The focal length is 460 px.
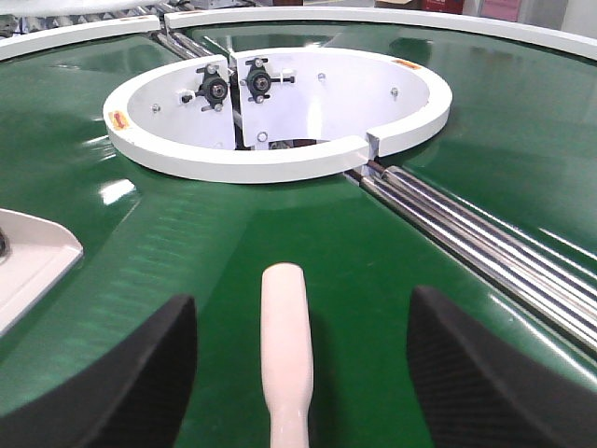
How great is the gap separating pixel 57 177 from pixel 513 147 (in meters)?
0.71

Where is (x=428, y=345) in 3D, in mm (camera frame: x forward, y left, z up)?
(105, -29, -31)

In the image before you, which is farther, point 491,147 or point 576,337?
point 491,147

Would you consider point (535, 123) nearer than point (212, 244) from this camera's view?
No

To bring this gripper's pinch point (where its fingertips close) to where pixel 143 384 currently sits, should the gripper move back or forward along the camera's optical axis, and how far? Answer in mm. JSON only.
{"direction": "back", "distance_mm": 37}

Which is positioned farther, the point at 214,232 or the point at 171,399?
the point at 214,232

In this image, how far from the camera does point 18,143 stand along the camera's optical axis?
2.540 ft

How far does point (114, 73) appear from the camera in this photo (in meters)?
1.09

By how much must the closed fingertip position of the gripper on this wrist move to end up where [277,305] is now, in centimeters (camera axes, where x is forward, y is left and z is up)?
(26.2, 1.9, -5.0)

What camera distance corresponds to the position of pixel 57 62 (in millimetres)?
1154

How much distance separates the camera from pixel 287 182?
66.1cm

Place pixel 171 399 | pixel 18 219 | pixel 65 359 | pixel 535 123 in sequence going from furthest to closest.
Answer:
1. pixel 535 123
2. pixel 18 219
3. pixel 65 359
4. pixel 171 399

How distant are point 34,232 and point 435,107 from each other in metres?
0.63

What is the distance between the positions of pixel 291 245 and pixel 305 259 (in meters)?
0.03

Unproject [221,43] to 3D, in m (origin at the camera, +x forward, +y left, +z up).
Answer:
(1.350, 0.230, 0.484)

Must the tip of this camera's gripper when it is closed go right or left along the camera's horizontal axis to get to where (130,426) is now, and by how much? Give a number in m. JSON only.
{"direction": "left", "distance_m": 0.028}

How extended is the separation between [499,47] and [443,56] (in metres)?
0.20

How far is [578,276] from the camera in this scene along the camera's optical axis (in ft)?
1.62

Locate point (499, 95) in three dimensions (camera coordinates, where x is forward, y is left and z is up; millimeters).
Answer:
(974, -415, 238)

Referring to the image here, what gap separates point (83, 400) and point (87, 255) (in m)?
0.50

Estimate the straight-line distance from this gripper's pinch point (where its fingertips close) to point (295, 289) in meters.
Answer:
0.28

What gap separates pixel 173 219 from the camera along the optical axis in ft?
1.93

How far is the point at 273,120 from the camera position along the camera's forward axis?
1189 mm

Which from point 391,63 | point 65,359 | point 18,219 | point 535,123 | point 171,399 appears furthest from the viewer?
point 391,63

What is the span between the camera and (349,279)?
0.49 meters

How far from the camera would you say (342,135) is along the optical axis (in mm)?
1163

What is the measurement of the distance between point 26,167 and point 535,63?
1.14m
